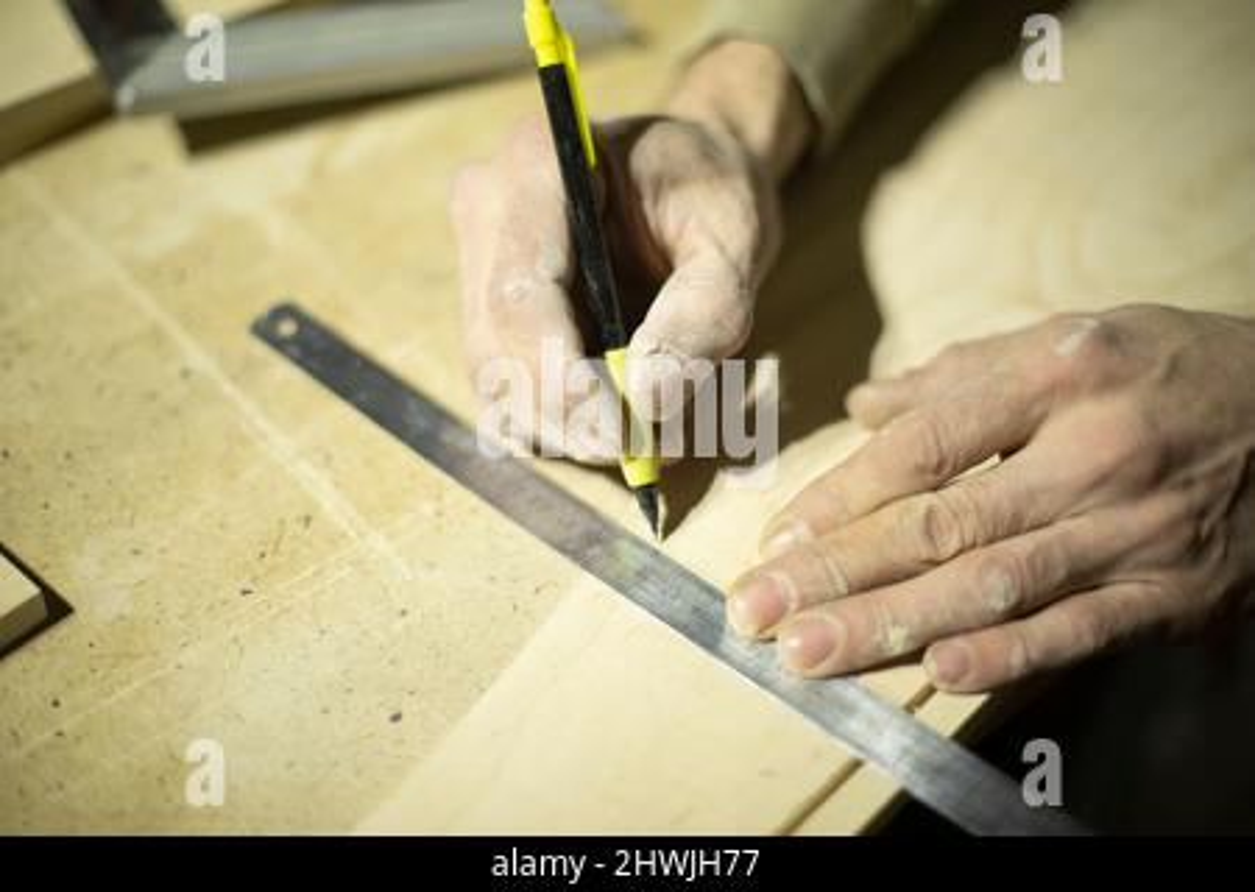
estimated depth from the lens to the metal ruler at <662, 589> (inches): 17.1
